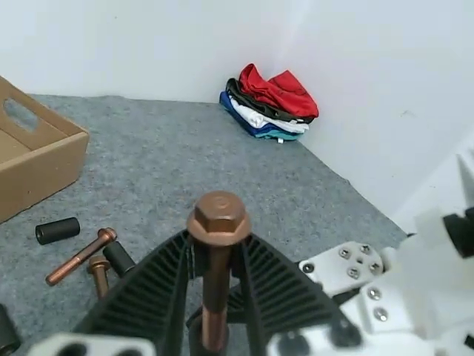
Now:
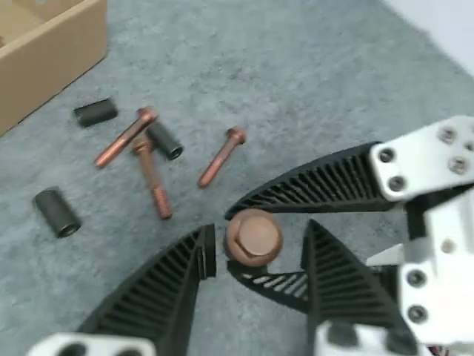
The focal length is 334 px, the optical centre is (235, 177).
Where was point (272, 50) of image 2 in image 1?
[223, 186]
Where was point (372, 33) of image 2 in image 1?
[305, 179]
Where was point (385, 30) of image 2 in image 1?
[315, 178]
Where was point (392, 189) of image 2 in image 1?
hidden
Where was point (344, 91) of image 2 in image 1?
[282, 225]
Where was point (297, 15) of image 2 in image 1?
[244, 160]
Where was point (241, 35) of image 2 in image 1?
[198, 172]
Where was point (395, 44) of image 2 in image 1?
[323, 189]
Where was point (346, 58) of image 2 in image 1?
[284, 198]
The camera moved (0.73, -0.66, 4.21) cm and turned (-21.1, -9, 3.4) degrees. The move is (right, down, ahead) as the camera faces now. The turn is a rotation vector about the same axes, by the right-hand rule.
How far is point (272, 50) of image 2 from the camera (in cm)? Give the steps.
Match in image 1: (223, 186)
Lens distortion: small
Corrected for the turn = (223, 186) rotated by (21.1, 9, -3.4) degrees = (274, 57)
Disparity in y = 57 - 50 = 7 px, too small to triangulate
Depth ≈ 43.7 cm
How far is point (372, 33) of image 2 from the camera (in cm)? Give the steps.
Match in image 1: (305, 179)
Lens distortion: small
Corrected for the turn = (305, 179) rotated by (21.1, 9, -3.4) degrees = (366, 40)
Disparity in y = 40 - 33 = 7 px, too small to triangulate
Depth ≈ 53.7 cm
